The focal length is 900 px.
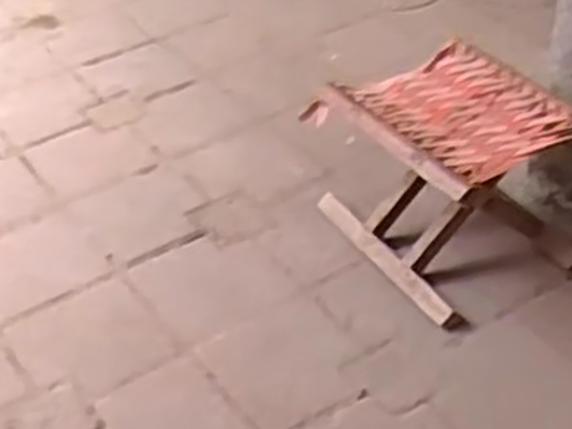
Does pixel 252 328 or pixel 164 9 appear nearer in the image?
pixel 252 328

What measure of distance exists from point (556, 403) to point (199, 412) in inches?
17.79

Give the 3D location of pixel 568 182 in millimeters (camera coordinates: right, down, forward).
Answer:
(440, -50, 1443)

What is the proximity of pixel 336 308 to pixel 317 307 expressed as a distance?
28mm

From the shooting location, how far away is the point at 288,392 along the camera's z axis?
46.50 inches

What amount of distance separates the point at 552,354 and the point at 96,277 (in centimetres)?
67.0

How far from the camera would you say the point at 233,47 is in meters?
1.974

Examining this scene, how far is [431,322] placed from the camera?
1267 mm

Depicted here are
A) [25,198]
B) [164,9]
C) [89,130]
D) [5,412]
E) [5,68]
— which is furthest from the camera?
[164,9]

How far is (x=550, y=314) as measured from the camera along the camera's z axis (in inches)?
51.01

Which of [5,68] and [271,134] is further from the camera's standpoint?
[5,68]

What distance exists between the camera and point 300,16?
2031mm

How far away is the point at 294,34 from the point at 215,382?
100.6 centimetres

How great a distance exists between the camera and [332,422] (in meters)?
1.135

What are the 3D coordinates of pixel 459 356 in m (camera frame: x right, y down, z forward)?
(0.233, 0.191, 1.223)

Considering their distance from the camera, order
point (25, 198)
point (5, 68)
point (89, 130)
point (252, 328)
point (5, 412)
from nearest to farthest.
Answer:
point (5, 412)
point (252, 328)
point (25, 198)
point (89, 130)
point (5, 68)

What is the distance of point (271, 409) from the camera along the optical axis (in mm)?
1156

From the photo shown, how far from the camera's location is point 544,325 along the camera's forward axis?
127.2cm

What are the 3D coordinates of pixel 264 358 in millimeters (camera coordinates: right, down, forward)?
(-29, 198, 1228)

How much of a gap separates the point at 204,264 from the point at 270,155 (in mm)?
297

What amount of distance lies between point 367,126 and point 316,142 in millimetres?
367

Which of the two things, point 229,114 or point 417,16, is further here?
point 417,16

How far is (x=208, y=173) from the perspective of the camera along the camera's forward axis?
1.573 metres
